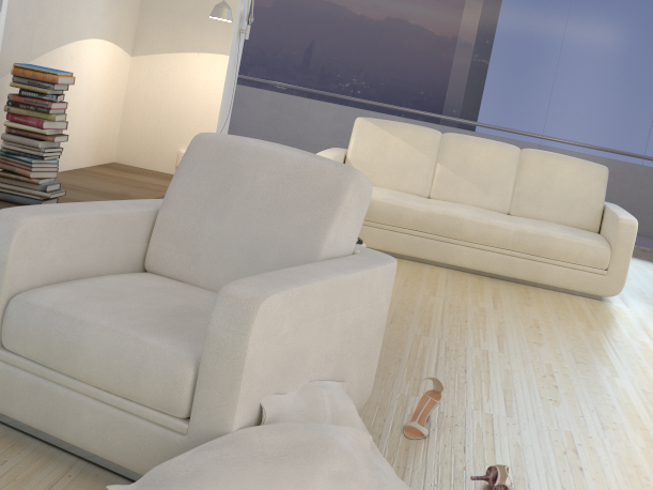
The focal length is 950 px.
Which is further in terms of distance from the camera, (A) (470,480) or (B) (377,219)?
(B) (377,219)

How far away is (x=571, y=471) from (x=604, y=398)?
3.12ft

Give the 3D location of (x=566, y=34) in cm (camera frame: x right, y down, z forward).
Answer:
(231, -201, 888)

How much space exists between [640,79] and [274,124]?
398cm

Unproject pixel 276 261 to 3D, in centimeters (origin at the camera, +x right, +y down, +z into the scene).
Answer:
(-15, 5, 287)

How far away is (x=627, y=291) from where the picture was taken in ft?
21.8

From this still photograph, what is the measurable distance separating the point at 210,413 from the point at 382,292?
779 mm

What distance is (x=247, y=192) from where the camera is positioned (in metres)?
2.97

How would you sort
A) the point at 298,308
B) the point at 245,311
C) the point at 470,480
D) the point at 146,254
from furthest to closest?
the point at 146,254 > the point at 470,480 > the point at 298,308 > the point at 245,311

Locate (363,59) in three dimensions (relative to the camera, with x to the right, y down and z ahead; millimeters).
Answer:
(591, -2933, 14842)

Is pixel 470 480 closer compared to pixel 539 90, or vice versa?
pixel 470 480

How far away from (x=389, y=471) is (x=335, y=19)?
1236 centimetres

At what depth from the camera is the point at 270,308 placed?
7.60 ft

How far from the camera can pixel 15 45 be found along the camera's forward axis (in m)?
5.18

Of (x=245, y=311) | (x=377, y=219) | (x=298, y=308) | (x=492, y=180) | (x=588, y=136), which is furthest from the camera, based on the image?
(x=588, y=136)

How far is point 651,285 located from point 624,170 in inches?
85.5

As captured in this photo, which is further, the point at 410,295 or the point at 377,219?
the point at 377,219

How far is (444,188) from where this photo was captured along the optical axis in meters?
6.68

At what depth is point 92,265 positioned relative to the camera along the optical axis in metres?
2.92

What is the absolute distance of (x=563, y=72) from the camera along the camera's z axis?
352 inches

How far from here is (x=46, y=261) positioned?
9.00ft

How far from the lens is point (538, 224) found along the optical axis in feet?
20.7

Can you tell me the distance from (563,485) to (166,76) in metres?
4.77
